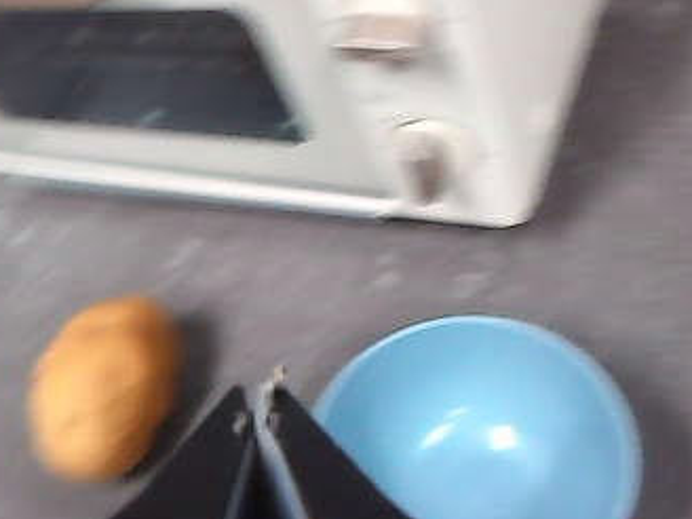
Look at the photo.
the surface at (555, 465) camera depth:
39 cm
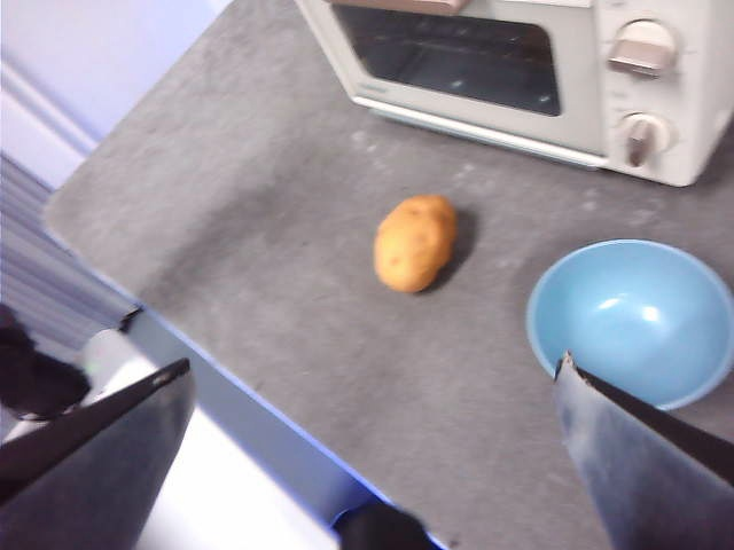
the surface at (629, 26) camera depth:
31 cm
